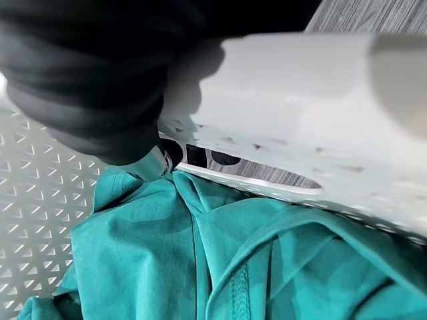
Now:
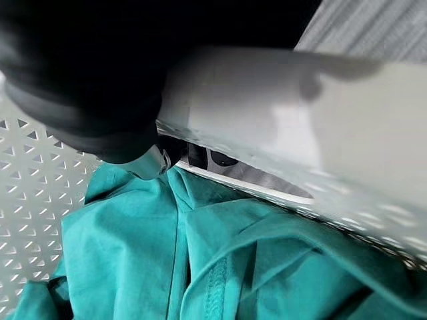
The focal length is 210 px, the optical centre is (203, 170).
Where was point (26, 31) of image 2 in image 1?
on the gripper
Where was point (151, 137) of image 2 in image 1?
on the gripper
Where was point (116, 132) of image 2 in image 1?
on the gripper
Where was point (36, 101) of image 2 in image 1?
on the gripper
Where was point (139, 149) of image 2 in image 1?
on the gripper
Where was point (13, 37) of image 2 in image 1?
on the gripper
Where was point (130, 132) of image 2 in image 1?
on the gripper
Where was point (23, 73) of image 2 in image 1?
on the gripper
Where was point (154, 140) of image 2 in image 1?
on the gripper
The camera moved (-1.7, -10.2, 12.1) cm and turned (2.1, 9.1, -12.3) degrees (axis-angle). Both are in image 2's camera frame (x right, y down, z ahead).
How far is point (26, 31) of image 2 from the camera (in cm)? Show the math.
Same point in image 1: it moves with the camera, so can't triangulate
Estimated depth ≈ 4.0 cm
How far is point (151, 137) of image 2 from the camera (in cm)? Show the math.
Same point in image 1: it moves with the camera, so can't triangulate
Estimated depth ≈ 7.5 cm
